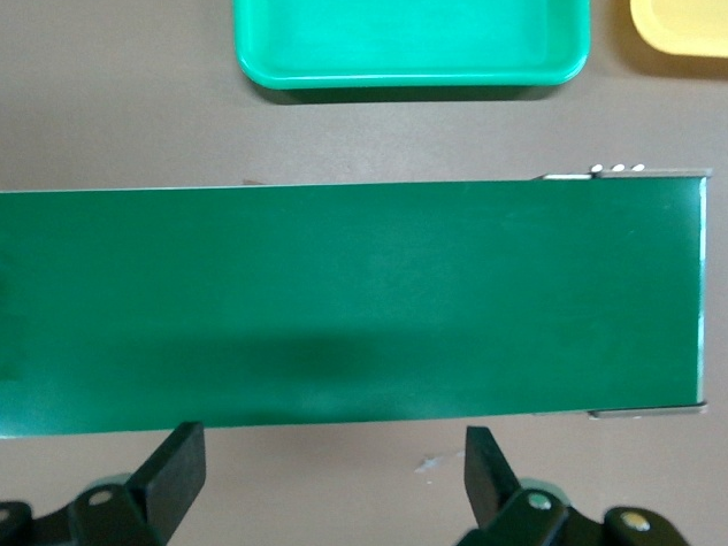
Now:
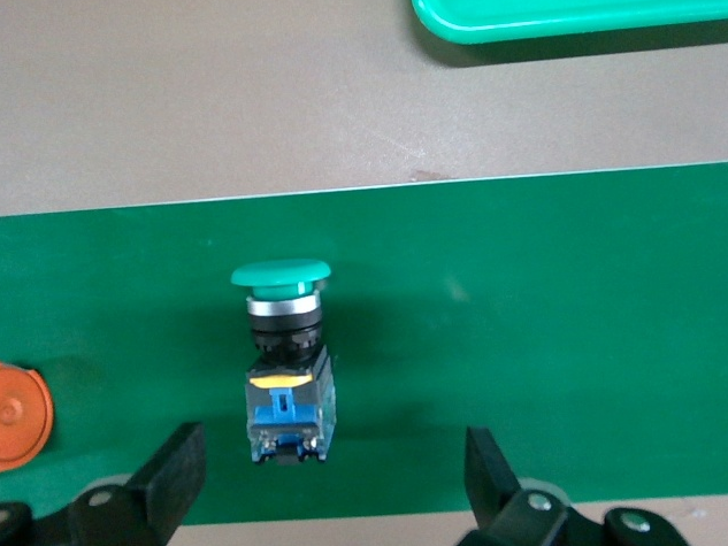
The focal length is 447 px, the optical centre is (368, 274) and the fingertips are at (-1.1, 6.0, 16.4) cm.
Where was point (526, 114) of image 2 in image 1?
[331, 142]
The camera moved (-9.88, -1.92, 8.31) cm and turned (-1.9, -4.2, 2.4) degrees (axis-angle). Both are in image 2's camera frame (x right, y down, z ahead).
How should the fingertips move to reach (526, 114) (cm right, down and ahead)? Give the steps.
In image 1: (331, 142)
Lens distortion: small
Corrected for the turn = (331, 142) rotated by (1.9, 4.2, -2.4) degrees = (358, 127)
Parallax in x = 358 - 526 = -168 px
Pixels from centre = 358 - 368 = -10 px
Depth = (focal length × move right - pixels from centre × move ahead) / parallax = (447 × (-9.88) - (-10) × 8.31) / (-168) = (-4416.36 - (-83.1)) / (-168) = -4333.26 / (-168) = 25.8 cm
Right of the camera = (x - centre x) × depth / focal length = (526 - 368) × 25.8 / 447 = 9.1 cm
Down from the camera = (y - centre y) × depth / focal length = (114 - 274) × 25.8 / 447 = -9.2 cm
Offset = (right, down, depth) - fingertips = (9.1, -9.2, 25.8) - (-1.1, 6.0, 16.4) = (10.2, -15.2, 9.4) cm
Is that point where the fingertips would close? no
